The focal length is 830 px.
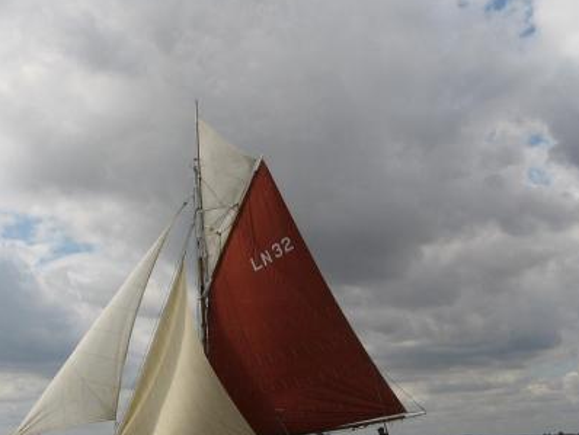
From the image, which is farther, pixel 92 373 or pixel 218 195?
pixel 218 195

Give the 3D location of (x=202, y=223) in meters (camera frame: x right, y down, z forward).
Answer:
(-4.59, 0.32, 43.73)

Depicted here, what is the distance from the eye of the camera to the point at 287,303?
40282 millimetres

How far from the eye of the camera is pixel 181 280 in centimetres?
4024

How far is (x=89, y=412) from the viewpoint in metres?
36.0

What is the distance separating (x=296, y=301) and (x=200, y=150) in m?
10.3

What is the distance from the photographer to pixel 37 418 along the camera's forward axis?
35551 millimetres

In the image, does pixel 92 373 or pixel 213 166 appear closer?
pixel 92 373

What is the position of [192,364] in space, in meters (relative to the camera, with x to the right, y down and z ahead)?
(-4.44, 6.76, 37.66)

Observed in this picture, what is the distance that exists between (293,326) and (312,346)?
1.33 meters

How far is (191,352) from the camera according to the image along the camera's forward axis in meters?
37.9

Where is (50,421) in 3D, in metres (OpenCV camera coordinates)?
(-10.55, 8.99, 35.59)

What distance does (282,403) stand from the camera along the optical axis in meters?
39.7

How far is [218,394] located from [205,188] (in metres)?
11.9

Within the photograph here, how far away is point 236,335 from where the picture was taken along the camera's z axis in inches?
1599

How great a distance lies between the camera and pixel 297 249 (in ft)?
134

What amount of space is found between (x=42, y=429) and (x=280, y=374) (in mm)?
11394

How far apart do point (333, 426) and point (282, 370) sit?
3.69 metres

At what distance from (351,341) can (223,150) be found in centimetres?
1208

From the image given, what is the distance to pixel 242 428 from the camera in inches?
1474
